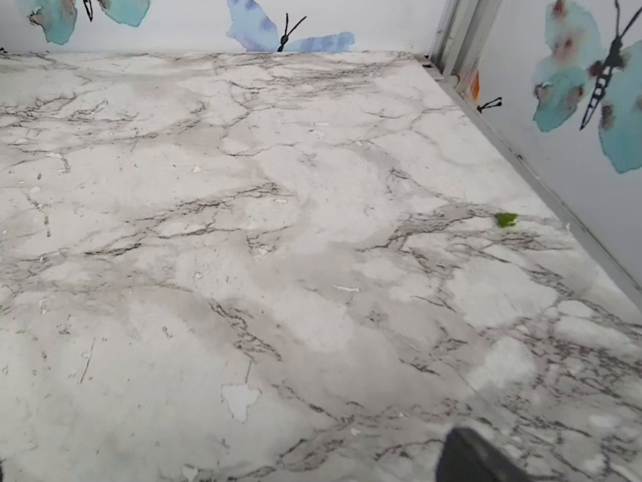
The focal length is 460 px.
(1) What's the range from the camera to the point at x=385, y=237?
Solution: approximately 29.0 cm
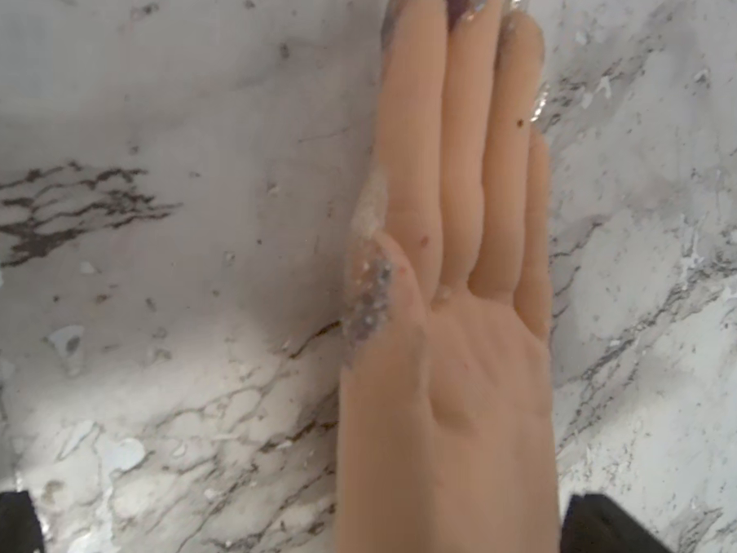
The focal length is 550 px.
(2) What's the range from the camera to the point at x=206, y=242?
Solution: approximately 11.7 cm
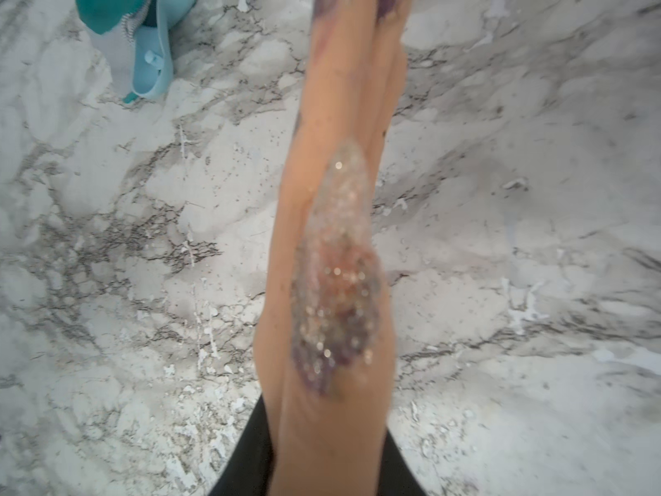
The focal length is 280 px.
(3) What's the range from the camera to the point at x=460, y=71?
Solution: approximately 17.2 cm
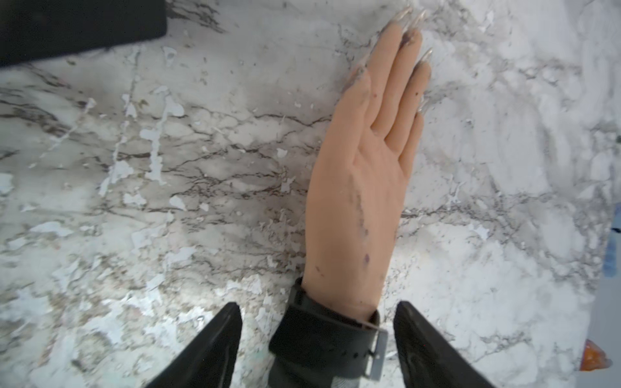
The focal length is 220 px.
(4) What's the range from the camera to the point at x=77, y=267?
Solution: approximately 10.9 cm
